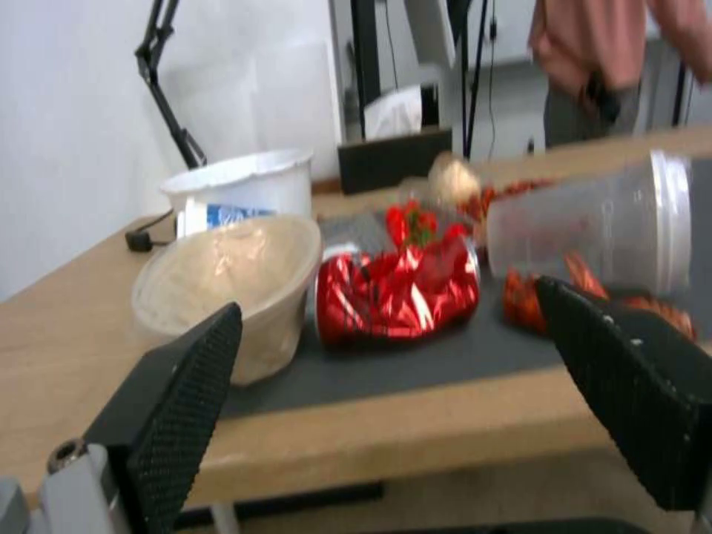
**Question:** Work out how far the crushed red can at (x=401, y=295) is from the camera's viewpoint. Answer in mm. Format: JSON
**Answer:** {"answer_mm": 296}

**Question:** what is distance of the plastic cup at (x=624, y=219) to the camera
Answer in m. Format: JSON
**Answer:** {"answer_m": 0.28}

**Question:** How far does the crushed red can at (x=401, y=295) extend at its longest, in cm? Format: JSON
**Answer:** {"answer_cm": 13}

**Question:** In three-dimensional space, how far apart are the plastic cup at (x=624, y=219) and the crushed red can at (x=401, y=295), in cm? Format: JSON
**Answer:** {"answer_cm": 18}

